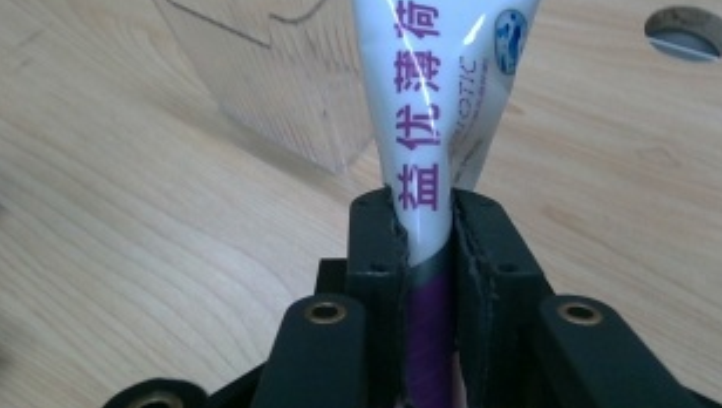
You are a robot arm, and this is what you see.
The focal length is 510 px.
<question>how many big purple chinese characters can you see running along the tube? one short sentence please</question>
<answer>there are four big purple characters.</answer>
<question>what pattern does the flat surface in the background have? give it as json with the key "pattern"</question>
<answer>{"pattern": "wood grain"}</answer>
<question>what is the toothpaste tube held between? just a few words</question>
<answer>the black gripper jaws</answer>
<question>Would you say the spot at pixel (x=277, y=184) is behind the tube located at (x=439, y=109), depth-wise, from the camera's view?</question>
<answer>yes</answer>
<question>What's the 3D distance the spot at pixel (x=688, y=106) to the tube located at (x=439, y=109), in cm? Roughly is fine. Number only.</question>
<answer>25</answer>
